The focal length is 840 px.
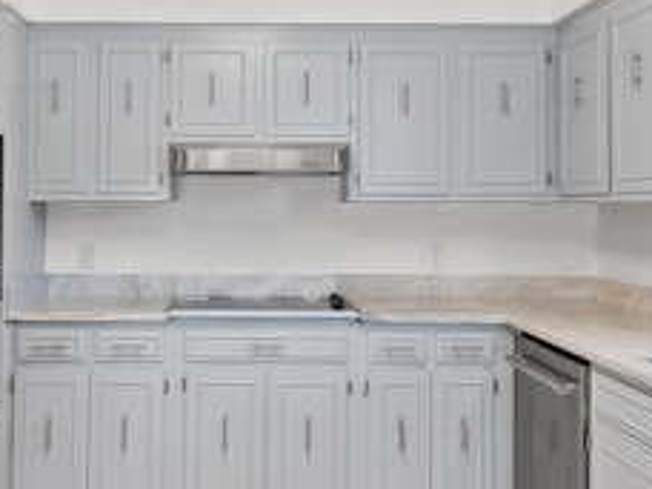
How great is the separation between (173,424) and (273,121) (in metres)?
1.43

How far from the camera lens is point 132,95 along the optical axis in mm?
3810

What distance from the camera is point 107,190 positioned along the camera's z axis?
381 centimetres

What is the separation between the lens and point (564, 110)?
3.94 m

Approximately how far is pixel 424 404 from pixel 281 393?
61 cm

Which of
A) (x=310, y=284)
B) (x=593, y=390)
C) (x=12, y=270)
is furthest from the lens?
(x=310, y=284)

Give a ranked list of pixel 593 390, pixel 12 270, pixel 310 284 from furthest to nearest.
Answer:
pixel 310 284, pixel 12 270, pixel 593 390

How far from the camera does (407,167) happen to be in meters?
3.97

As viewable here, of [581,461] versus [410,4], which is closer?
[581,461]

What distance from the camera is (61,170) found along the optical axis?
12.4ft

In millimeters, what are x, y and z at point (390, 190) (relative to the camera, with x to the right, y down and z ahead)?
(284, -260, 3966)

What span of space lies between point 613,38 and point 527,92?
0.65 meters

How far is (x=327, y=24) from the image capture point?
12.7 feet

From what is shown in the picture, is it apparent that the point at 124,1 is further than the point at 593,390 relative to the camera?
Yes

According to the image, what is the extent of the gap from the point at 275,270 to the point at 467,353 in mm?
1059

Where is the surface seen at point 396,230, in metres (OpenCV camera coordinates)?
(0.34, -0.08, 4.30)

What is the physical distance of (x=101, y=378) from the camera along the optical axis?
11.7 ft

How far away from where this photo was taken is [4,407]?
3479 mm

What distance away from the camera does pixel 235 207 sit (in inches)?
165

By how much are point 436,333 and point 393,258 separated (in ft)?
2.24

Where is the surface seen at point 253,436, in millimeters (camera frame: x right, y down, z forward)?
(-327, 816, 3649)

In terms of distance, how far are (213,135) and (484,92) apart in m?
1.29

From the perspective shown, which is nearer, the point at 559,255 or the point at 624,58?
the point at 624,58
